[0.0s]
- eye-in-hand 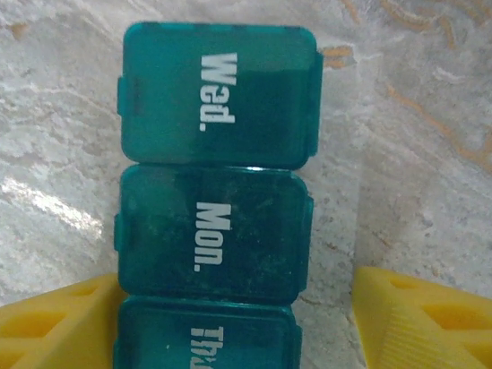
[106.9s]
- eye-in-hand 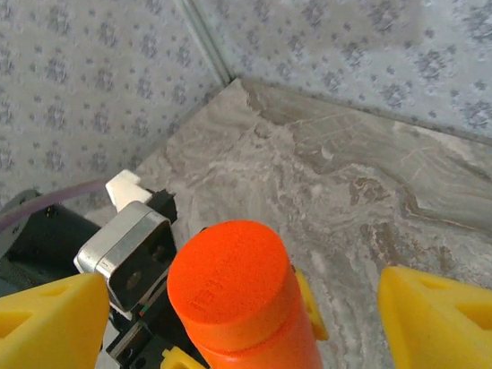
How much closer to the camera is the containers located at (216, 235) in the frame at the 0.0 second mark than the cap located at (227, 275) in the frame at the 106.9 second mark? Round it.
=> 2 inches.
